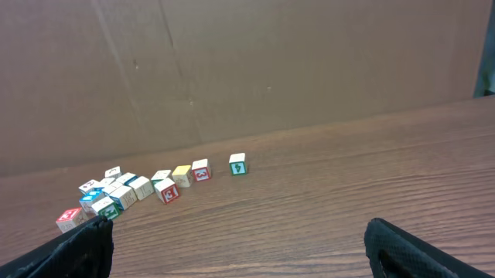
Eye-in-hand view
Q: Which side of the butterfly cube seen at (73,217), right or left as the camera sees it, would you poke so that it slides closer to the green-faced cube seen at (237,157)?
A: left
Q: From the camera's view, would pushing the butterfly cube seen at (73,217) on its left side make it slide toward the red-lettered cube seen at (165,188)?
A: yes
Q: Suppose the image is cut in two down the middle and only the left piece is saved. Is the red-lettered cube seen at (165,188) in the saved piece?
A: yes
